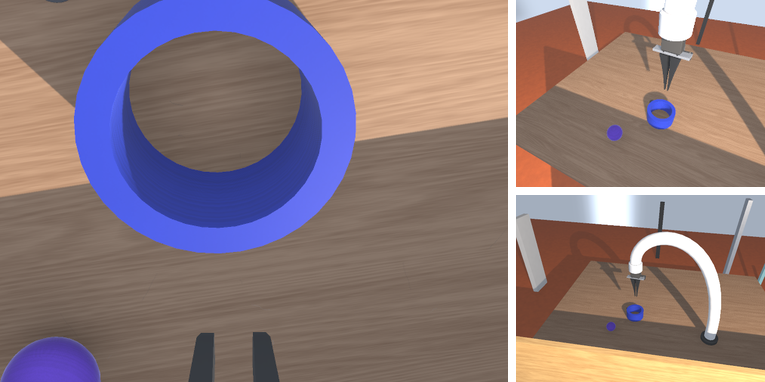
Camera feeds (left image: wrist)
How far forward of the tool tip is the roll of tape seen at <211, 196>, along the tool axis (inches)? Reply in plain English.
The forward offset of the roll of tape seen at <211, 196> from the gripper's fingertips along the approach axis is 4.8 in.
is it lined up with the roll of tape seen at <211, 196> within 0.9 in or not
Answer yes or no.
No
